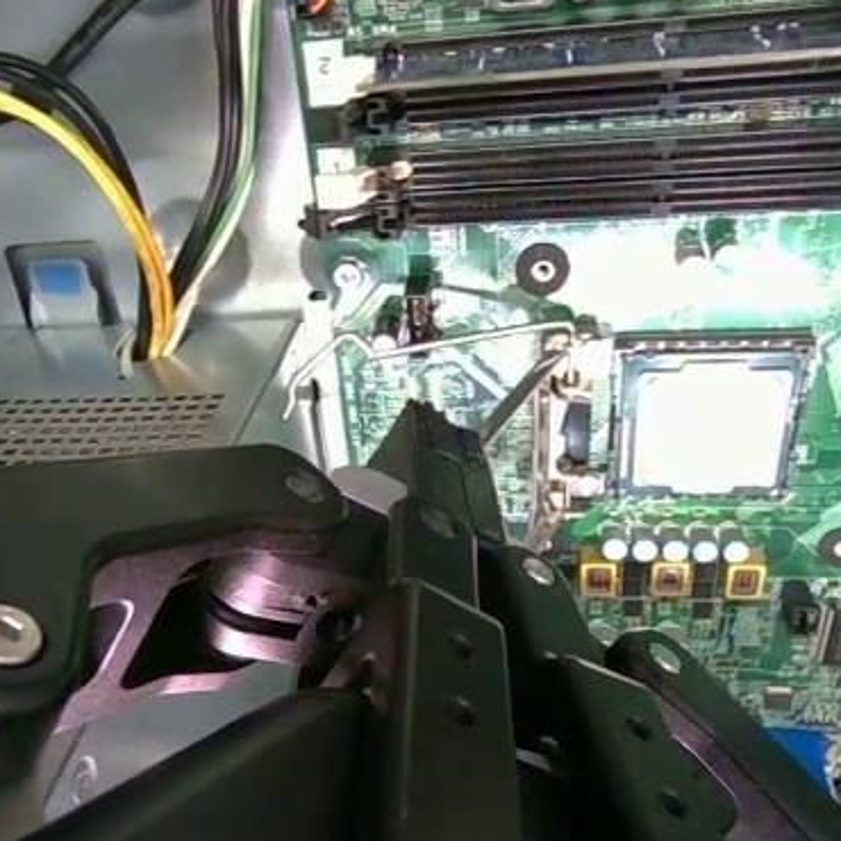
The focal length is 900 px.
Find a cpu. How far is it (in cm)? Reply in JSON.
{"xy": [712, 423], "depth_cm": 20.6}
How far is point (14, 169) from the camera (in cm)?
21.4
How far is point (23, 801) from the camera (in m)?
0.070
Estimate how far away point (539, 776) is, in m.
0.093
